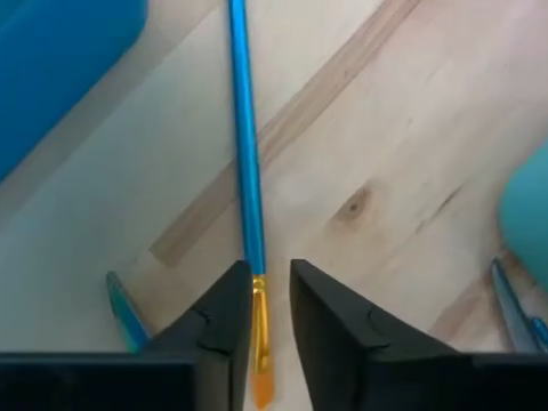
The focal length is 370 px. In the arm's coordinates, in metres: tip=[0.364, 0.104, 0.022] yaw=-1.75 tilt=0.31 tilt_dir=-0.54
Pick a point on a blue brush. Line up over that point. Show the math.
Blue brush: pixel (243, 171)
Where the gripper would land: (256, 254)
Error right in the image ≈ -0.006 m
Error up in the image ≈ 0.031 m
Image right, in the arm's axes = (cos(yaw), sin(yaw)) = (cos(-1.75), sin(-1.75)) = (-0.178, -0.984)
Image up, in the arm's axes = (-sin(yaw), cos(yaw)) = (0.984, -0.178)
Move = error right × image right + error up × image up = -0.006 × (-0.178, -0.984) + 0.031 × (0.984, -0.178) = (0.032, 0.000) m
Target = tip + move = (0.364, 0.104) + (0.032, 0.000) = (0.396, 0.104) m
Length of the move = √(0.032² + 0.000²) = 0.032 m
Already lined up (within 0.02 m)? 0.032 ≥ 0.02, so no
